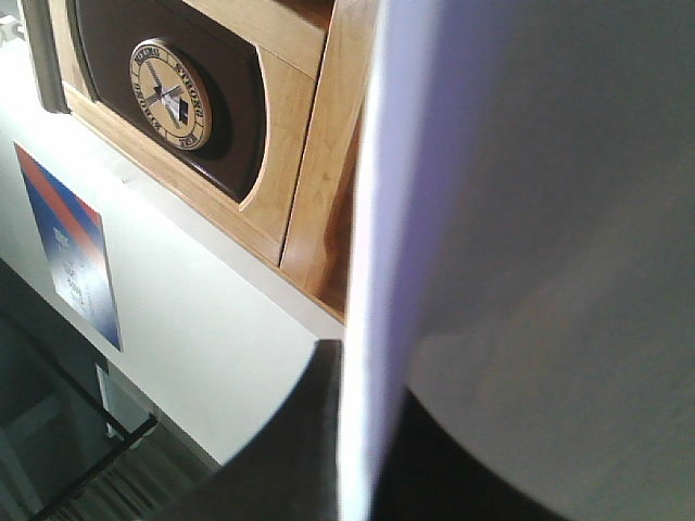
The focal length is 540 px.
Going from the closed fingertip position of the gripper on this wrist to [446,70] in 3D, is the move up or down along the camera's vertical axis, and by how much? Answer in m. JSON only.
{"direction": "up", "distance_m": 0.113}

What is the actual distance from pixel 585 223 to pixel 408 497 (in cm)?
30.4

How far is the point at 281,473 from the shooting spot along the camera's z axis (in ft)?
0.220

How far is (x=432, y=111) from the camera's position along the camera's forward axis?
0.764 ft

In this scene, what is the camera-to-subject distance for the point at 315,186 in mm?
655

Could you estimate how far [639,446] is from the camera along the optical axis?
0.405 meters

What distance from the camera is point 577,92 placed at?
298 mm

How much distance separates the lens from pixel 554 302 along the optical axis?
0.371m

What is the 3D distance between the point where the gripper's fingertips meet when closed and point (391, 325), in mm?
114

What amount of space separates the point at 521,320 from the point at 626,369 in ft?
0.255

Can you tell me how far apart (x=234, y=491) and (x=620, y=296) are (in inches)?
13.49

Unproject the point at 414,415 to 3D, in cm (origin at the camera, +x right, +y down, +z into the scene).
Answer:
(1.1, 2.7, 8.4)

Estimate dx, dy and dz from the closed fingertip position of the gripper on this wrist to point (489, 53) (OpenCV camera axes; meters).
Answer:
(0.076, -0.130, 0.164)

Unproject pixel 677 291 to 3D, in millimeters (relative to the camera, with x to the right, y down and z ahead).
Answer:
(202, 30, 328)

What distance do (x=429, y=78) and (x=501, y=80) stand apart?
113 millimetres

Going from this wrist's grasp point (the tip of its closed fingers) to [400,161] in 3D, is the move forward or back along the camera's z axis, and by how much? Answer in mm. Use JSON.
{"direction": "forward", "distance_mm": 91}

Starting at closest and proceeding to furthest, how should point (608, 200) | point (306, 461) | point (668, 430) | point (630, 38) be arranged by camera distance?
point (306, 461)
point (630, 38)
point (608, 200)
point (668, 430)

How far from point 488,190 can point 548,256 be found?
0.207 ft

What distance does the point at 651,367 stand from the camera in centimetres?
36.9

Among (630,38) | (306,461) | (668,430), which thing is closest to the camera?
(306,461)

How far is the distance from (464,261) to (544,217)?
59 mm

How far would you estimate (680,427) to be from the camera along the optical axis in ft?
1.239

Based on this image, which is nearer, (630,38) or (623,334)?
(630,38)

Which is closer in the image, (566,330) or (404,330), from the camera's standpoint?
(404,330)

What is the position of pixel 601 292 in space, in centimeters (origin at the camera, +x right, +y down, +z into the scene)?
(16.7, 3.3, 35.2)

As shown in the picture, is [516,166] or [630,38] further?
[516,166]

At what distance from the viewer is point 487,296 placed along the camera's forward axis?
0.382m
